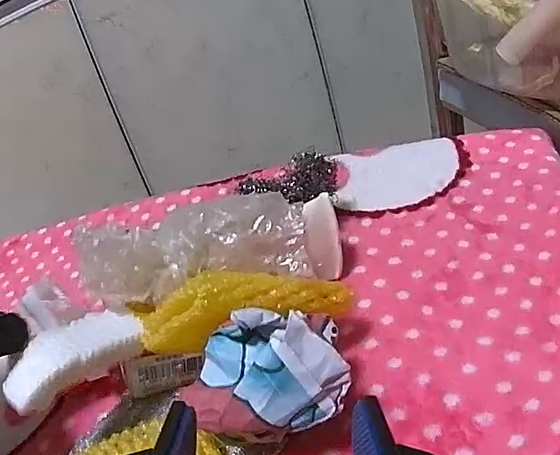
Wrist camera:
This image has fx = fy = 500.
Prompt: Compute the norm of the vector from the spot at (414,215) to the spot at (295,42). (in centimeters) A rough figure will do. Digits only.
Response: 68

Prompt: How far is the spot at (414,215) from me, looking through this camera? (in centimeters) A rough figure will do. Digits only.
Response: 30

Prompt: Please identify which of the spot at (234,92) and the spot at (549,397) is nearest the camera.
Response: spot at (549,397)

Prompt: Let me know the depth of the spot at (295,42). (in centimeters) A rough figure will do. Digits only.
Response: 88

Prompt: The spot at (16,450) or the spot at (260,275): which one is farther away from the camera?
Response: spot at (16,450)

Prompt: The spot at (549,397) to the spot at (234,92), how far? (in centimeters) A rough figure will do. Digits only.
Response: 82

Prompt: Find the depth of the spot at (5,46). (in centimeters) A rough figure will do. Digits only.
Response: 74

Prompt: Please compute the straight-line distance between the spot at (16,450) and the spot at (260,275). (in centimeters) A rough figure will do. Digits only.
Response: 17

